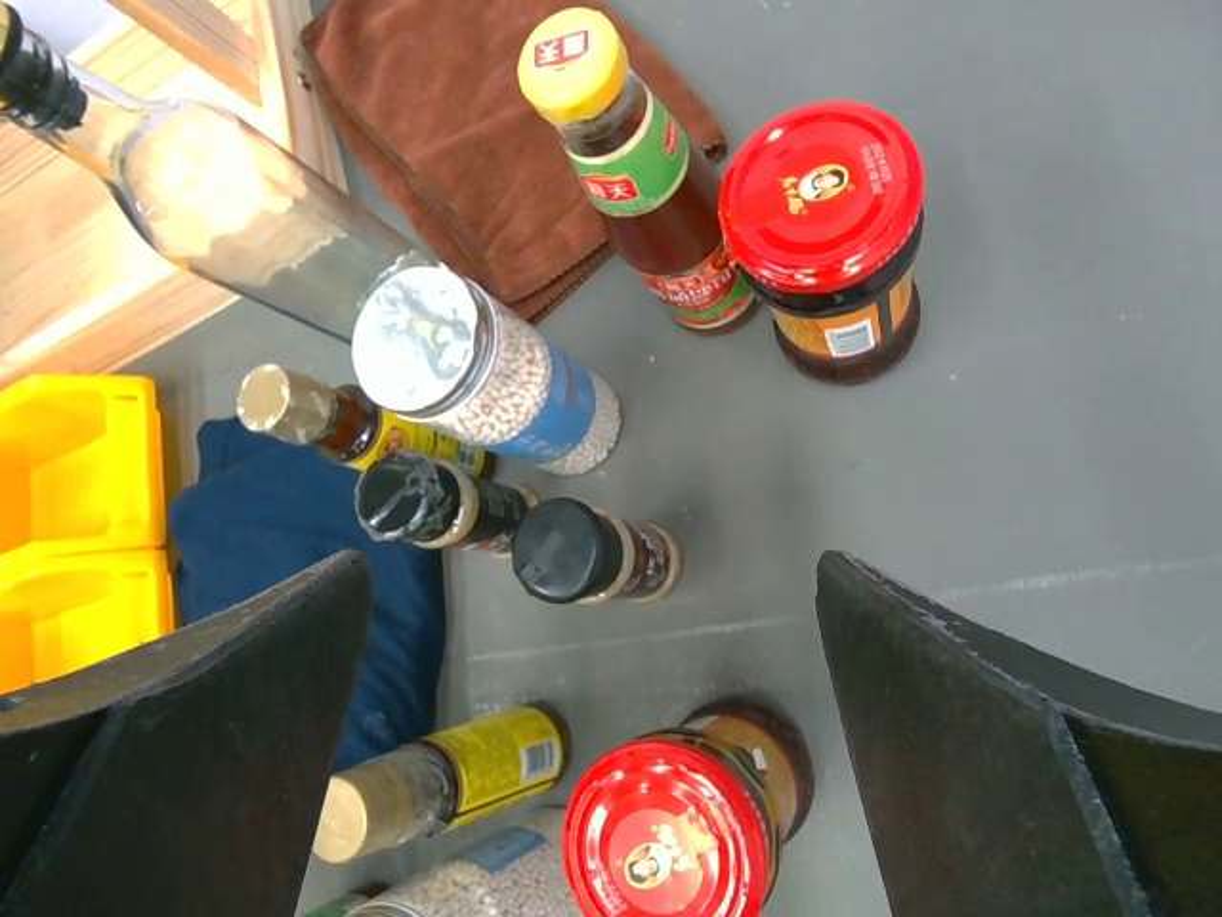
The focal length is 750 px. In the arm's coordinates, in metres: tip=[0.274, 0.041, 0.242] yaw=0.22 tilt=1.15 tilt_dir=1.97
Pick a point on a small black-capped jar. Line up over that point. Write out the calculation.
Small black-capped jar: pixel (575, 553)
Where the gripper would land: (780, 615)
Error right in the image ≈ -0.059 m
Error up in the image ≈ 0.019 m
Image right, in the arm's axes = (cos(yaw), sin(yaw)) = (cos(0.22), sin(0.22)) = (0.976, 0.218)
Image up, in the arm's axes = (-sin(yaw), cos(yaw)) = (-0.218, 0.976)
Move = error right × image right + error up × image up = -0.059 × (0.976, 0.218) + 0.019 × (-0.218, 0.976) = (-0.062, 0.006) m
Target = tip + move = (0.274, 0.041) + (-0.062, 0.006) = (0.212, 0.047) m
Distance to move = √((-0.062)² + 0.006²) = 0.062 m
Lined up already (within 0.02 m)? 0.062 ≥ 0.02, so no
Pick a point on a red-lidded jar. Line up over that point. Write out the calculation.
Red-lidded jar: pixel (825, 186)
Where the gripper would land: (780, 615)
Error right in the image ≈ 0.045 m
Error up in the image ≈ 0.130 m
Image right, in the arm's axes = (cos(yaw), sin(yaw)) = (cos(0.22), sin(0.22)) = (0.976, 0.218)
Image up, in the arm's axes = (-sin(yaw), cos(yaw)) = (-0.218, 0.976)
Move = error right × image right + error up × image up = 0.045 × (0.976, 0.218) + 0.130 × (-0.218, 0.976) = (0.016, 0.137) m
Target = tip + move = (0.274, 0.041) + (0.016, 0.137) = (0.290, 0.178) m
Distance to move = √(0.016² + 0.137²) = 0.138 m
Lined up already (within 0.02 m)? 0.138 ≥ 0.02, so no
